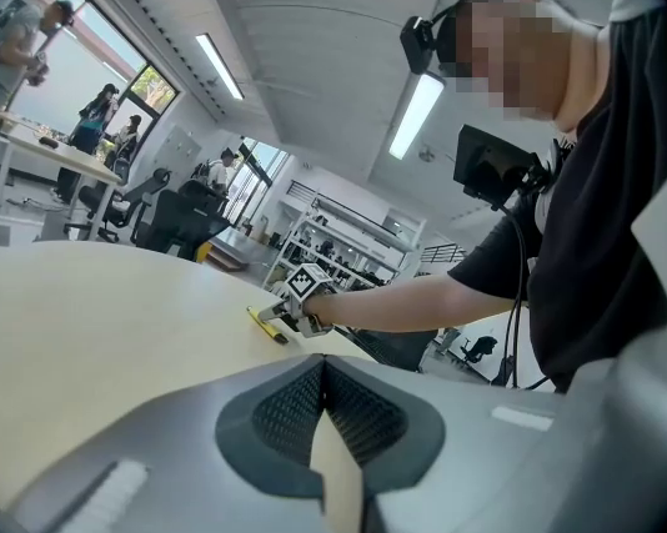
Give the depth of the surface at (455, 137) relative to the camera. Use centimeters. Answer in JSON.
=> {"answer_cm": 169}
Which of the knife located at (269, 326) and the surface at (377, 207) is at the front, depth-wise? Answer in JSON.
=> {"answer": "knife located at (269, 326)"}
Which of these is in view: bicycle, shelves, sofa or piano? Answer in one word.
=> Shelves
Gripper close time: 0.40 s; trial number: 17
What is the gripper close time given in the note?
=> 0.40 s
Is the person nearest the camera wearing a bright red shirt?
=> No, it's dark.
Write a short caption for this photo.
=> Reaching across a table in a busy workroom
